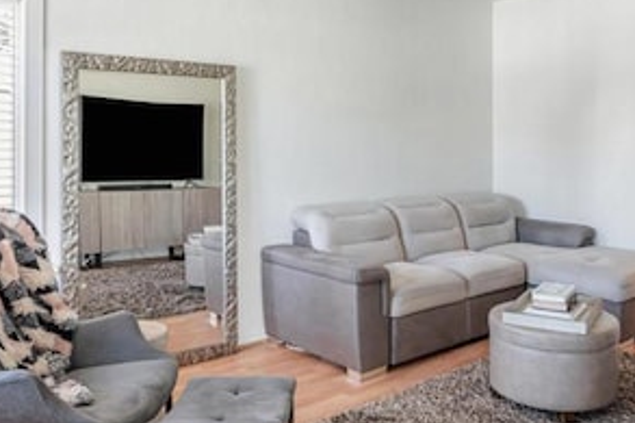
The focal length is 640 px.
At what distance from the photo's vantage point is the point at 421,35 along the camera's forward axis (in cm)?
481

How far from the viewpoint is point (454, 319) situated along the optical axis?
12.5ft

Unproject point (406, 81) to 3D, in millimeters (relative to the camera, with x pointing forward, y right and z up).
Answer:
(4753, 687, 1001)

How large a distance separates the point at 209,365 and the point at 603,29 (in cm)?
362

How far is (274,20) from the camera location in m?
3.99

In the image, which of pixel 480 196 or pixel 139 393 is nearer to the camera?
pixel 139 393

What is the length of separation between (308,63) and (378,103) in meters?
0.67

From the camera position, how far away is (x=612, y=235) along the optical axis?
4.66 metres

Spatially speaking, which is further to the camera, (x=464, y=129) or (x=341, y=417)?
(x=464, y=129)

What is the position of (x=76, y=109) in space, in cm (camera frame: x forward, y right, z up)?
(331, -121, 53)

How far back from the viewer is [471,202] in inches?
190

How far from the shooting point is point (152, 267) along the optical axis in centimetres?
365

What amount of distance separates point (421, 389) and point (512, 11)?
3.36 m

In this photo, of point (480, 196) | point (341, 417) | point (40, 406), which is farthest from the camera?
point (480, 196)

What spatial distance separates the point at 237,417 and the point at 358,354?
52.8 inches

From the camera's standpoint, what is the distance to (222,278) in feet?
12.7

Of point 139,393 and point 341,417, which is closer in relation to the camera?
point 139,393

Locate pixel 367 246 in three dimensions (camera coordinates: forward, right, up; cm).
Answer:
(406, 33, -20)

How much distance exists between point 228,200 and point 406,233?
4.07 ft

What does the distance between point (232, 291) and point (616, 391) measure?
2.14 meters

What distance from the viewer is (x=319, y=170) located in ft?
14.1

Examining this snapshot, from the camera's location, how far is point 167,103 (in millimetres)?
3633

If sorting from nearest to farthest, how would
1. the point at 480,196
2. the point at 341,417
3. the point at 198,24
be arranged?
the point at 341,417, the point at 198,24, the point at 480,196
